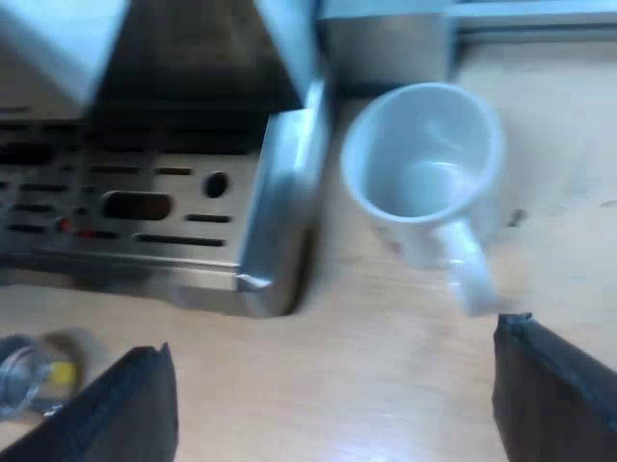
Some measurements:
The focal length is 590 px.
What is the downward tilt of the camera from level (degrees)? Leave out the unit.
64
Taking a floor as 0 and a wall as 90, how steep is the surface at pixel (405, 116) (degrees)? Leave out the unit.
84
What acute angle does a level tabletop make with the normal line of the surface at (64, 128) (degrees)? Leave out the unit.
82
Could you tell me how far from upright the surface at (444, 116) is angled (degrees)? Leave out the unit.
8
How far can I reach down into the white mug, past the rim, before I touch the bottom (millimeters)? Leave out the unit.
82
